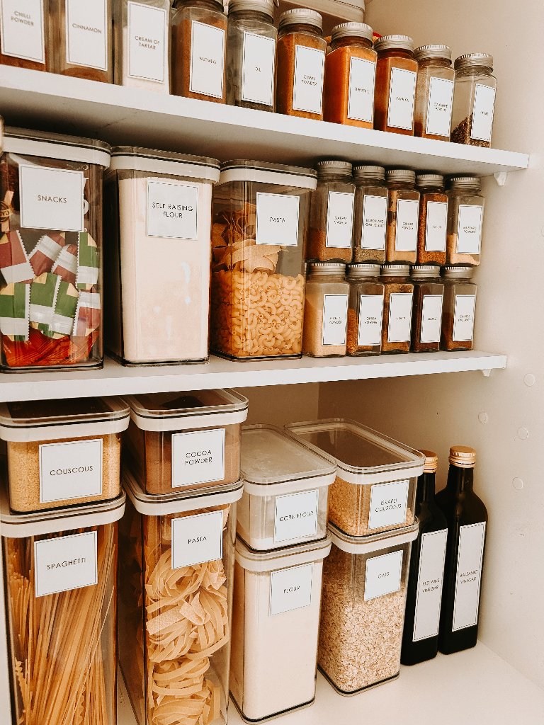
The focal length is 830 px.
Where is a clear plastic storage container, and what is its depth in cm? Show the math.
Location: (260, 259)
Opposite edges: (253, 357), (264, 163)
Apparent size = sqrt((264 - 253)^2 + (357 - 163)^2) = 194 px
True size ≈ 20.3 cm
Depth = focal length * true size / apparent size = 830 * 20.3 / 194 = 86.9 cm
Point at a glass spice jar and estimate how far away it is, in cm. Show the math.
Location: (300, 64)
Opposite edges: (300, 8), (300, 115)
Apparent size = 115 - 8 = 107 px
True size ≈ 10.8 cm
Depth = focal length * true size / apparent size = 830 * 10.8 / 107 = 83.8 cm
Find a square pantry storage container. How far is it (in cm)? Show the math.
Location: (158, 255)
Opposite edges: (158, 362), (160, 151)
Apparent size = sqrt((160 - 158)^2 + (362 - 151)^2) = 211 px
True size ≈ 20.4 cm
Depth = focal length * true size / apparent size = 830 * 20.4 / 211 = 80.2 cm
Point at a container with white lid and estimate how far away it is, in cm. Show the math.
Location: (364, 608)
Opposite edges: (351, 694), (375, 534)
Apparent size = sqrt((375 - 351)^2 + (694 - 534)^2) = 162 px
True size ≈ 18.1 cm
Depth = focal length * true size / apparent size = 830 * 18.1 / 162 = 92.7 cm
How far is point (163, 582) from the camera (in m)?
0.815
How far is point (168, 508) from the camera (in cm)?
79.9
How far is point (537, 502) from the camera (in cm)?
95.1
